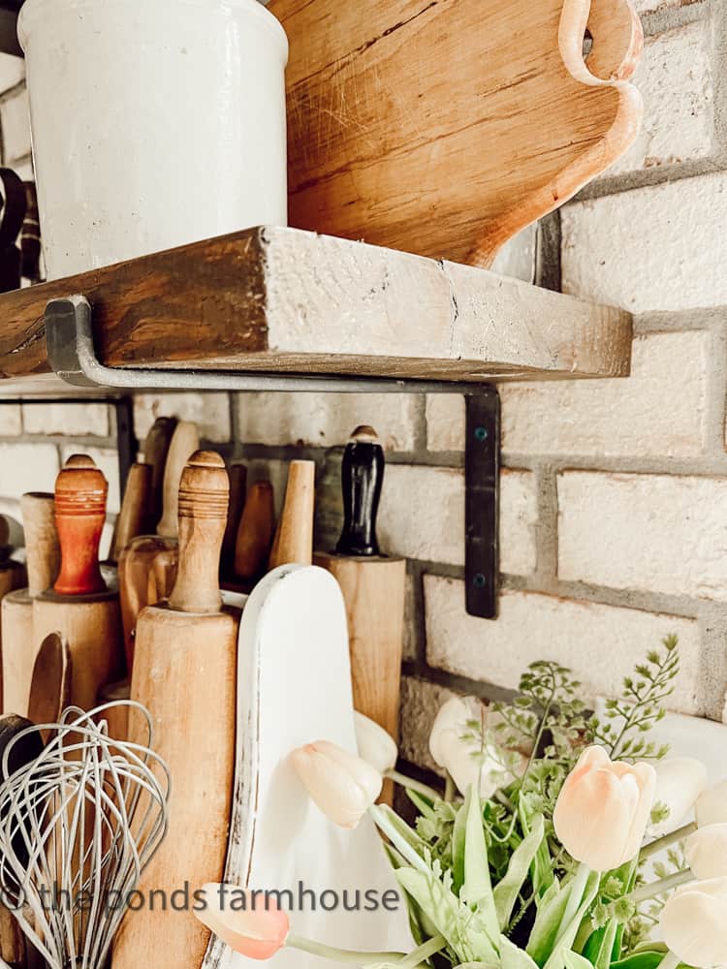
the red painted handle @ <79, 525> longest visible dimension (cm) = 9
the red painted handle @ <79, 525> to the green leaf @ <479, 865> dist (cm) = 33
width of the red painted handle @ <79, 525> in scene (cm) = 3
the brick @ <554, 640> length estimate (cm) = 18
